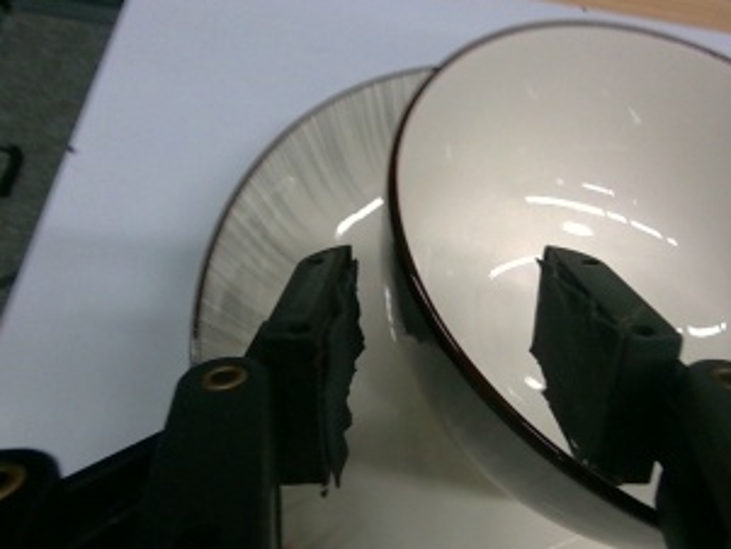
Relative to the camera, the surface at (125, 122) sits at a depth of eighteen centimetres.
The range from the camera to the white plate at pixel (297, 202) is fifteen centimetres.
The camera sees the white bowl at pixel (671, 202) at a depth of sixteen centimetres.
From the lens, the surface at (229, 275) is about thirteen centimetres away.
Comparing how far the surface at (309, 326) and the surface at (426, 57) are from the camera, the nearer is the surface at (309, 326).
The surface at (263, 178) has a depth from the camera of fourteen centimetres.
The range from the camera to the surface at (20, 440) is thirteen centimetres.
